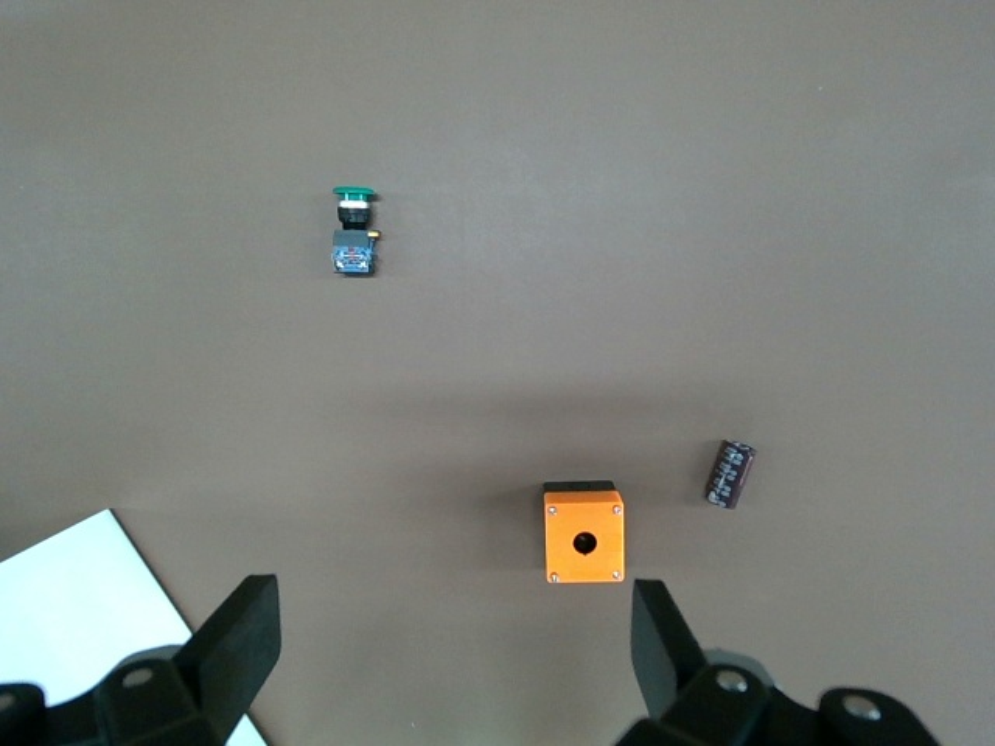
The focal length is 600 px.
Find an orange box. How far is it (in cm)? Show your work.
Pixel: (585, 512)
Edge pixels: (584, 482), (584, 582)
Apparent span = 582 − 482 = 100 px
True span ≈ 9.3 cm
Distance = focal length × true span / apparent span = 600 × 9.3 / 100 = 55.8 cm
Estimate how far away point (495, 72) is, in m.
0.553
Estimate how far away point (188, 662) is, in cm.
11.4
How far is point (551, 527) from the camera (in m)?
0.556
